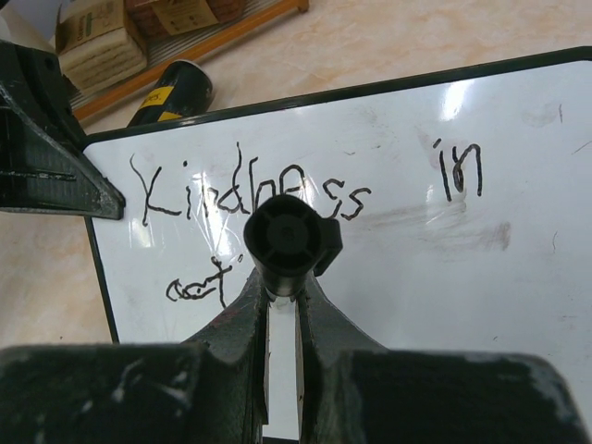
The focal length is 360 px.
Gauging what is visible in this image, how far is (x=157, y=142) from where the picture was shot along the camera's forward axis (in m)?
0.213

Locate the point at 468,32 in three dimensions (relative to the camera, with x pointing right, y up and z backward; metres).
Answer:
(0.182, 0.202, -0.377)

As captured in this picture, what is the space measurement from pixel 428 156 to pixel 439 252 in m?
0.048

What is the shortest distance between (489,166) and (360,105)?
0.222 feet

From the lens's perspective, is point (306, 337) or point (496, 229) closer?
point (306, 337)

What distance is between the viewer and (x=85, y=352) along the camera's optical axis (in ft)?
0.111

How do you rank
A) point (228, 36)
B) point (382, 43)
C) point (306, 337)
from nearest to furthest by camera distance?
point (306, 337) < point (382, 43) < point (228, 36)

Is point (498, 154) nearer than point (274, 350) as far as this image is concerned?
Yes

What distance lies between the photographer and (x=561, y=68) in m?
0.154

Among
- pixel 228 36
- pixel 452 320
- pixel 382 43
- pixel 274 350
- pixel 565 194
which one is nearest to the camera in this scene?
pixel 565 194

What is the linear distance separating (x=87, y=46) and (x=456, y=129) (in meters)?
0.477

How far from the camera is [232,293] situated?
0.220 meters

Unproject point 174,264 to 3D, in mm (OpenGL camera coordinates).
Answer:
(-76, -24, -227)

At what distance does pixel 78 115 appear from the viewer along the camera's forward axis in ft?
1.568

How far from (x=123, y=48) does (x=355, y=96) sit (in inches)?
15.93

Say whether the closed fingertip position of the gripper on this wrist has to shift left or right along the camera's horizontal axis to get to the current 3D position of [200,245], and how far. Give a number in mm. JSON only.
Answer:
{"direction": "left", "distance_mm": 54}

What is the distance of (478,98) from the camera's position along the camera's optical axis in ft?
0.541

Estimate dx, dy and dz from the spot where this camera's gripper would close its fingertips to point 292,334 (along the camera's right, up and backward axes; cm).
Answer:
(0.2, -4.4, -6.4)

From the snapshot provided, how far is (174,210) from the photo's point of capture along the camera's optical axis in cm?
21.9

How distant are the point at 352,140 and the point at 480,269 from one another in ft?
0.296

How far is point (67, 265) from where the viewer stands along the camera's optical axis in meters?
0.389

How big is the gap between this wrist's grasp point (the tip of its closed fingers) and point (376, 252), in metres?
0.062

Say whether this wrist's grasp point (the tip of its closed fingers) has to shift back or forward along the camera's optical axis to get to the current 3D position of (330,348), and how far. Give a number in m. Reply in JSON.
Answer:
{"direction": "back", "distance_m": 0.076}

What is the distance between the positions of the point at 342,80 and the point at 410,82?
0.803 feet

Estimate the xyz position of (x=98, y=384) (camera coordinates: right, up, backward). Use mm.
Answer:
(-17, -14, -32)

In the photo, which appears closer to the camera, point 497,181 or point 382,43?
point 497,181

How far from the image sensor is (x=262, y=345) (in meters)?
0.096
